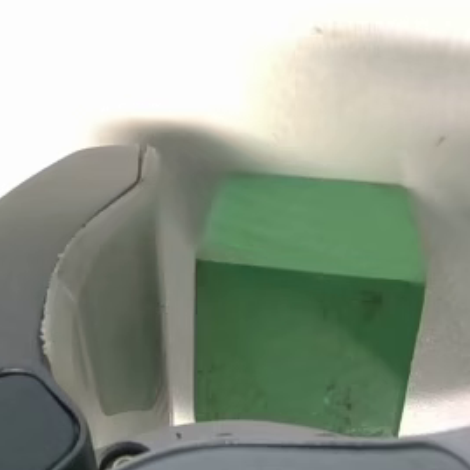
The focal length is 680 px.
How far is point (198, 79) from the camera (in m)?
0.146
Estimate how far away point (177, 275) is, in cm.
16.6
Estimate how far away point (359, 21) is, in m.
0.133
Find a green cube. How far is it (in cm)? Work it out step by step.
Position in the image: (308, 276)
Edges: (195, 294), (420, 314)
Size in the image = √((420 − 195)² + (314 − 294)²) = 226 px
Actual size ≈ 3.6 cm
Depth = focal length × actual size ÷ size in the image = 680 × 3.6 ÷ 226 = 10.8 cm
